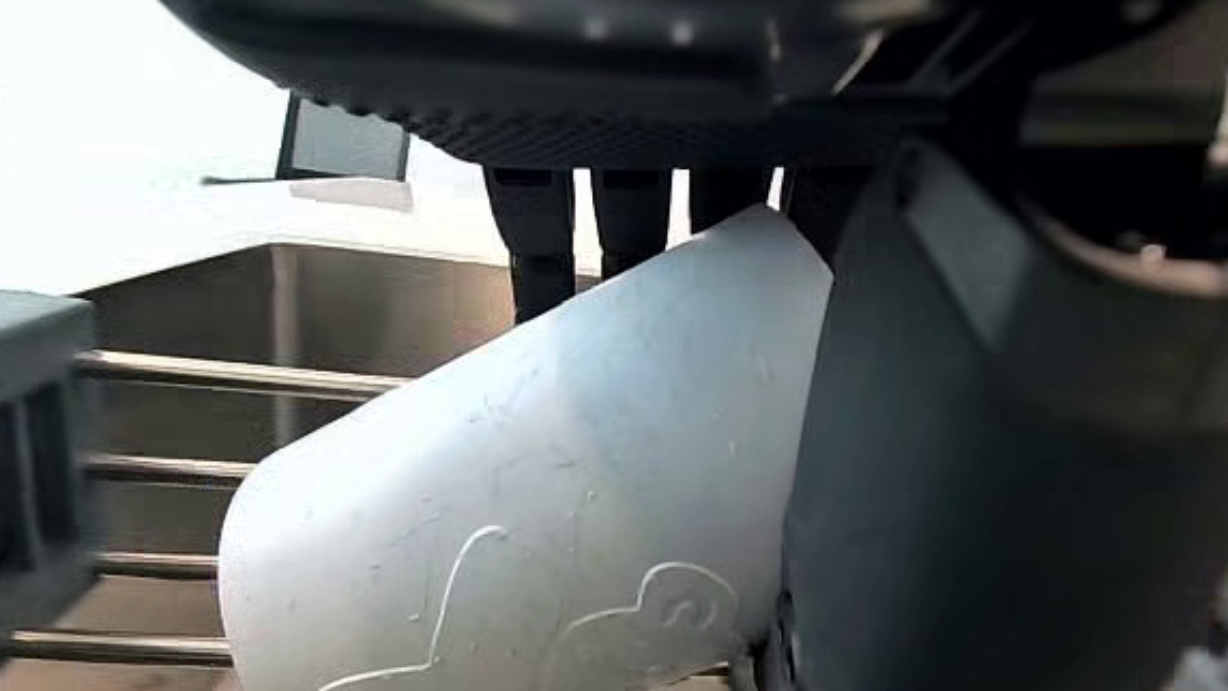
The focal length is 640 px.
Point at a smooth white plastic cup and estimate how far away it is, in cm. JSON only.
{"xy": [516, 490], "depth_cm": 9.3}
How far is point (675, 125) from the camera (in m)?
0.061
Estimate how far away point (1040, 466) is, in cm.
4.4
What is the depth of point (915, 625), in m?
0.054
